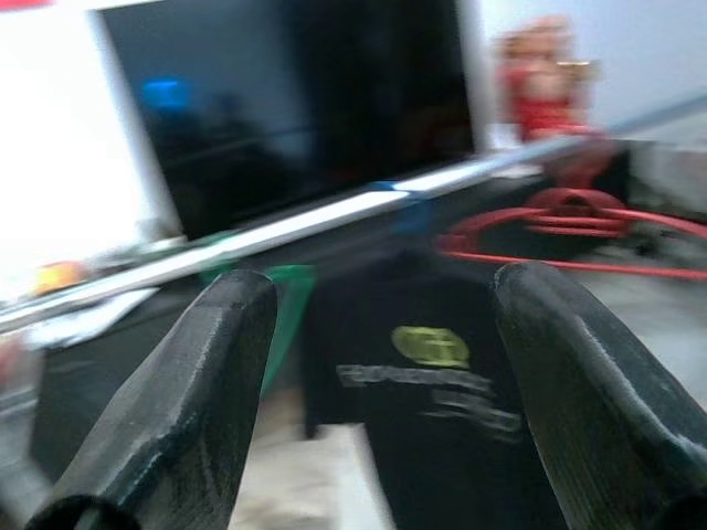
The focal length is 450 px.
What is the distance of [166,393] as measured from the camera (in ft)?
0.195

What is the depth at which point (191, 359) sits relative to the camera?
2.54 inches

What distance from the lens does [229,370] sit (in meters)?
0.067

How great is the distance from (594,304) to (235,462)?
66mm

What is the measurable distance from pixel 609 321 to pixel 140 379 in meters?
0.071

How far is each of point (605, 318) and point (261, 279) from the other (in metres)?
0.065

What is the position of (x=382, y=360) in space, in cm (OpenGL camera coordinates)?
(3.1, -12.7, -59.8)

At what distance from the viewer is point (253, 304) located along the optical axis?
0.081 meters

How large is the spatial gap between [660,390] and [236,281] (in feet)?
0.234

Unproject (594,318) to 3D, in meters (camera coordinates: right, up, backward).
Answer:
(0.038, -0.009, -0.072)

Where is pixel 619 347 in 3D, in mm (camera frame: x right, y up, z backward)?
(38, -12, -66)

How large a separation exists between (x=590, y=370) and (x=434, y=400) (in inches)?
21.50

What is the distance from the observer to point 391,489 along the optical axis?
0.732 meters

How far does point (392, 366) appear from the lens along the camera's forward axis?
59.4cm

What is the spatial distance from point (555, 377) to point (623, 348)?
0.045ft

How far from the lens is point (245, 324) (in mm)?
75

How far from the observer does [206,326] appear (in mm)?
70

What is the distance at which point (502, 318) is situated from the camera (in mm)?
99
